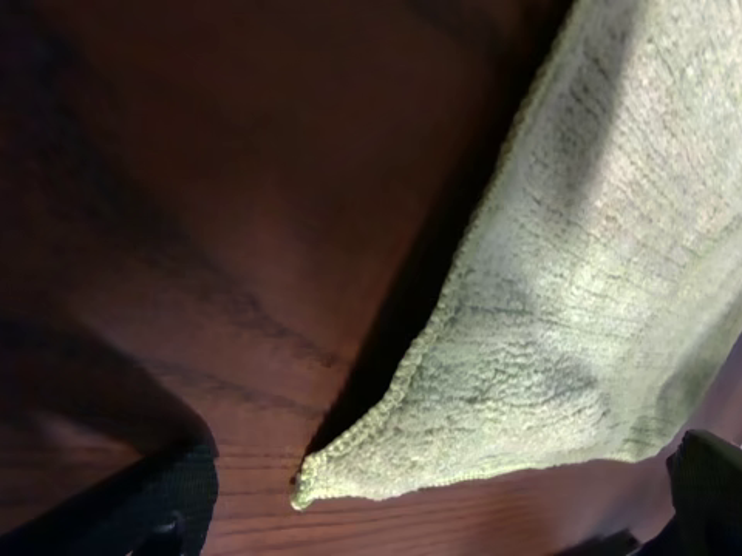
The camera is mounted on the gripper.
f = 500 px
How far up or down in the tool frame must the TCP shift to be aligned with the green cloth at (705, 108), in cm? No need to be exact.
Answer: up: 5 cm
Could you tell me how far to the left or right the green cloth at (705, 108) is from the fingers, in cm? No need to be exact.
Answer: right: 8 cm
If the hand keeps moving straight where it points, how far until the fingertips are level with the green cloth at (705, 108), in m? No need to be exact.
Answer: approximately 0.09 m
